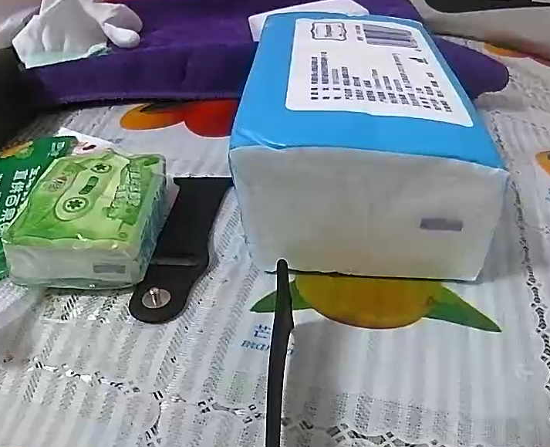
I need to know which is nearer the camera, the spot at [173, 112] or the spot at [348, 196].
the spot at [348, 196]
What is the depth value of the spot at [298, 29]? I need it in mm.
roughly 226mm
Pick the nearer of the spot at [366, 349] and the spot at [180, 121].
the spot at [366, 349]
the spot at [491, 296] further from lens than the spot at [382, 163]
yes
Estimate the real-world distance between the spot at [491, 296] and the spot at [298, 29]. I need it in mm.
roughly 154mm
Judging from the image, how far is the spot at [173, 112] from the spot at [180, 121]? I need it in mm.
roughly 15mm
